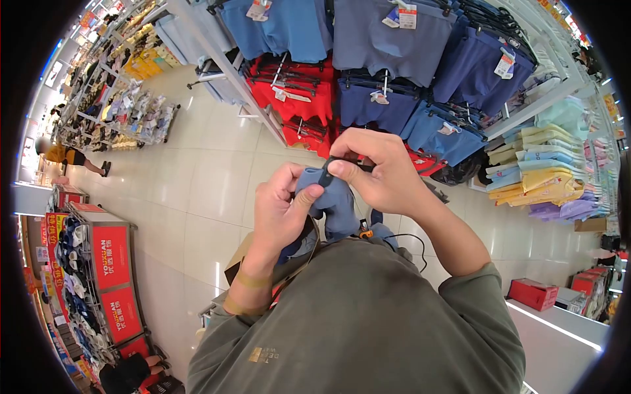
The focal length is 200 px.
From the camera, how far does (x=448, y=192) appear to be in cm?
143.8

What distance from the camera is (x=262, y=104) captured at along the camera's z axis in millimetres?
846

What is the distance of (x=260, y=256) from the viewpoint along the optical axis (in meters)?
0.254

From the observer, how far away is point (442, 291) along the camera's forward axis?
271mm

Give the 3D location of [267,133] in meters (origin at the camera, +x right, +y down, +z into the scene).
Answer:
(-0.471, -0.548, 1.516)

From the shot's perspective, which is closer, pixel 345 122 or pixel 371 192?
pixel 371 192

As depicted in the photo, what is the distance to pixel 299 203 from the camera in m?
0.249

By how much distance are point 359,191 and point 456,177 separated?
1450 mm

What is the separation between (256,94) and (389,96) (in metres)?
0.558

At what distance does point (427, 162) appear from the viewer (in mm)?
1060

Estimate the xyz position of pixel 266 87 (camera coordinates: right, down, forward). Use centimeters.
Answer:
(-23.8, -45.6, 68.6)

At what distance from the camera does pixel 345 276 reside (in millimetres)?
302

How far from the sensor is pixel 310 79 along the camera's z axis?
0.617 meters

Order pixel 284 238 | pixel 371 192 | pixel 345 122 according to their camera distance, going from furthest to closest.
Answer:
pixel 345 122 → pixel 284 238 → pixel 371 192

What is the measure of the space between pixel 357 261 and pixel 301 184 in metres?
0.182

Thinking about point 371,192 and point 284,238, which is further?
point 284,238

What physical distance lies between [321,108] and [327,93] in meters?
0.090

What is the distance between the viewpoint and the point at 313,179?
23.9cm

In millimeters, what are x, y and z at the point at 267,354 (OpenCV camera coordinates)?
(-68, 178, 177)

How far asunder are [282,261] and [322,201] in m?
0.483

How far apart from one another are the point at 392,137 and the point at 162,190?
91.34 inches

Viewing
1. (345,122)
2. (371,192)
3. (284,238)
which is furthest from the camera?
(345,122)
